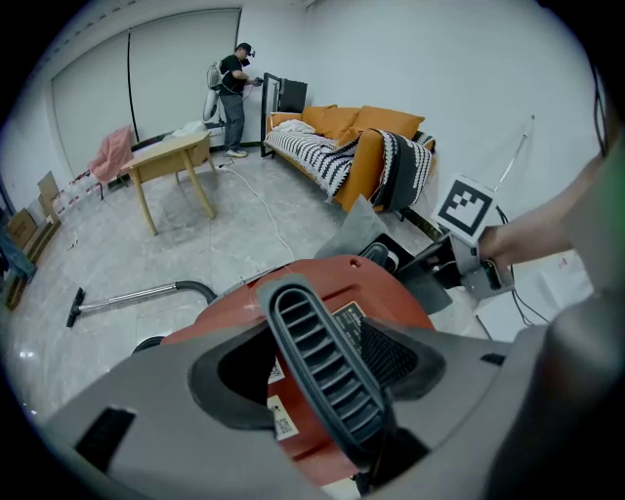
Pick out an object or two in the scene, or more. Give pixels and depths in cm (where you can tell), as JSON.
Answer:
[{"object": "orange sofa", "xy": [337, 122], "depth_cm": 105.2}, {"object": "black ribbed carrying handle", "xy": [322, 361]}, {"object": "light wooden table", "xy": [171, 156]}, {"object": "metal wand", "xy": [128, 298]}, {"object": "black-and-white striped throw", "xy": [312, 150], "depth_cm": 82.0}]

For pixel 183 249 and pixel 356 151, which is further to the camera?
pixel 183 249

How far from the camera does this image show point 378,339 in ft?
0.29

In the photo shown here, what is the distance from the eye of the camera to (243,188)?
43.41 inches

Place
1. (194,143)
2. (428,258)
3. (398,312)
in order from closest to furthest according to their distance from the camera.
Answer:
1. (398,312)
2. (428,258)
3. (194,143)

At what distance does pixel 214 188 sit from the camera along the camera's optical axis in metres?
1.08

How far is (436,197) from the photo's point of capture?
873 millimetres

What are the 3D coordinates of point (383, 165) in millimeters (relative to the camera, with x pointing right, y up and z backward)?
(285, 355, -548)

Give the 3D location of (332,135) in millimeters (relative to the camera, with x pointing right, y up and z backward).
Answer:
(144, 990, -1096)

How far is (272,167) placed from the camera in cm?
150.7

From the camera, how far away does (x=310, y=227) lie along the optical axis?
871mm

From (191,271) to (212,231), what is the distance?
10.81 inches

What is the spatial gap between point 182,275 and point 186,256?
0.390ft

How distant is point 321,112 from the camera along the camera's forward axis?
1227 mm

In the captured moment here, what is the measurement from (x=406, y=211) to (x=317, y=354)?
51.87 inches

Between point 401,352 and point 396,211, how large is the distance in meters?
1.32

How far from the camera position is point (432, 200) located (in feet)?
2.98

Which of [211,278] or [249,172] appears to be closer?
[211,278]
